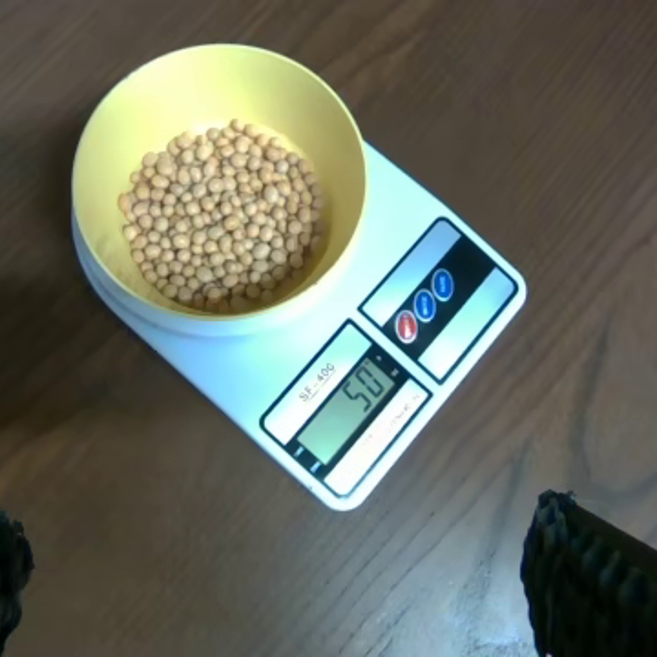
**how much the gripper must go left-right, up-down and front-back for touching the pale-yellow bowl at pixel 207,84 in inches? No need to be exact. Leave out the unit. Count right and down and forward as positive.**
-1, -2, 9

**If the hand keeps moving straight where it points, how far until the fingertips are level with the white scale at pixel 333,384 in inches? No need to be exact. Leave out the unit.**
7

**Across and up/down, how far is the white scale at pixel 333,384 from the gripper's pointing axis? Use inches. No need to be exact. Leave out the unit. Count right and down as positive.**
1, 3

